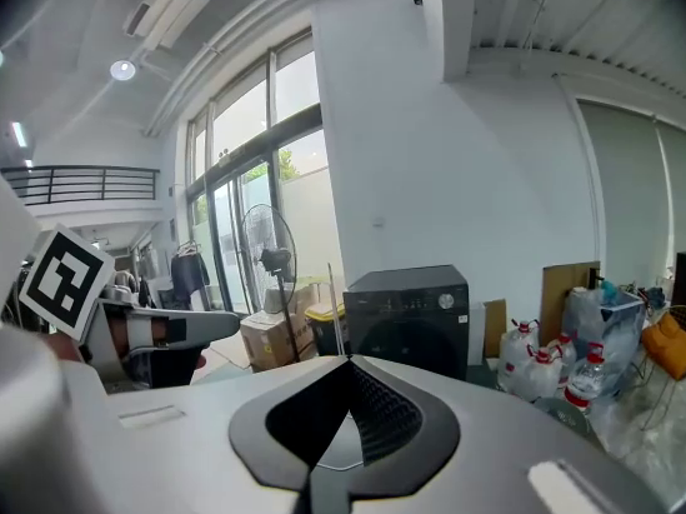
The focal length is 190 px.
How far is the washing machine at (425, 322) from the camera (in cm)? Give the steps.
Actual span ≈ 56.8 cm
Edge pixels: (347, 322), (469, 322)
Span in the image = 469 - 347 = 122 px
Depth = focal length * actual span / span in the image = 190 * 56.8 / 122 = 88.5 cm
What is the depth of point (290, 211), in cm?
219.8
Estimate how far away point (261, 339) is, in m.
1.471
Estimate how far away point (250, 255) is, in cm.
254.4
